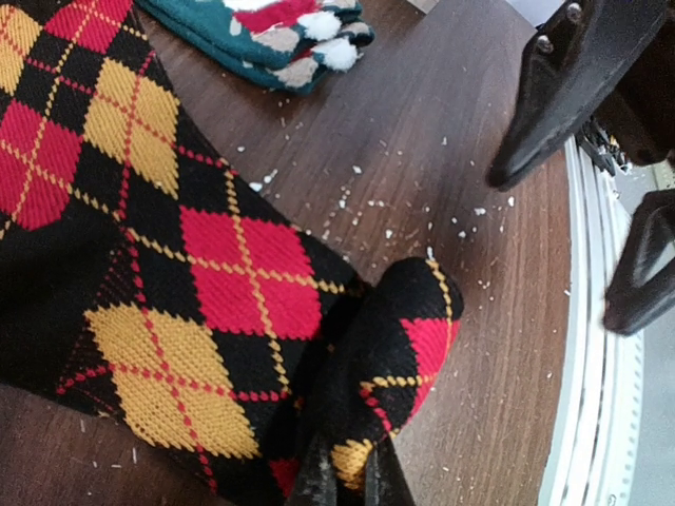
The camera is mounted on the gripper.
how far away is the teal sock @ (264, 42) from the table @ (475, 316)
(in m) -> Approximately 0.146 metres.
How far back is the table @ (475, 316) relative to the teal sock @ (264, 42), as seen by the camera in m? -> By about 0.023 metres.
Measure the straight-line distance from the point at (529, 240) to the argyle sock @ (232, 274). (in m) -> My estimate is 0.163 metres.
